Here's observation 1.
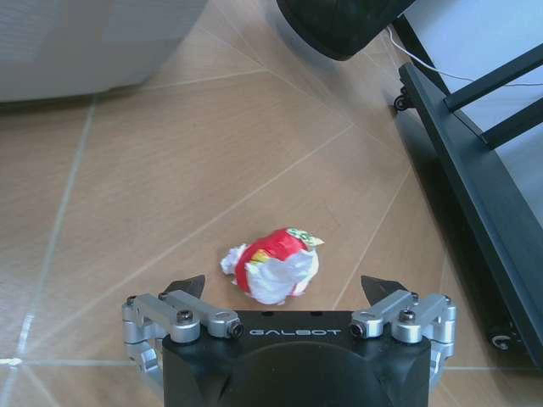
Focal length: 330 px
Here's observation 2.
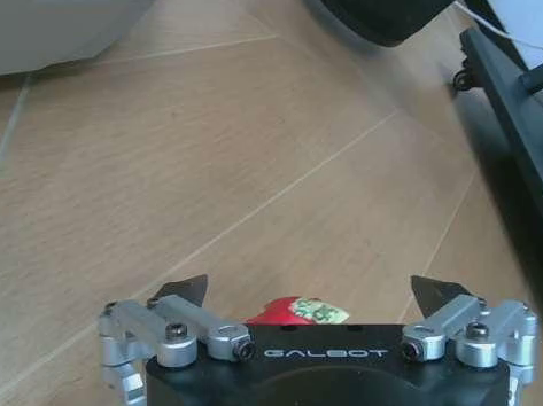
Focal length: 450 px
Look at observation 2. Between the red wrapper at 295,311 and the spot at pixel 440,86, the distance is 66 cm.
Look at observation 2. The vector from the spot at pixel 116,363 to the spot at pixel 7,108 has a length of 17 cm.
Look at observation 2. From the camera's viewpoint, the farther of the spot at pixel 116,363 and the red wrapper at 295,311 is the red wrapper at 295,311.
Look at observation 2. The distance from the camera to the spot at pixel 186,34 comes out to 38 cm.
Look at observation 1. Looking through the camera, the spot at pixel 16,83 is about 19 cm away.
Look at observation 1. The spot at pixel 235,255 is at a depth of 27 cm.
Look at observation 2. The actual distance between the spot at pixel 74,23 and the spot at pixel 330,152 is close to 27 cm.
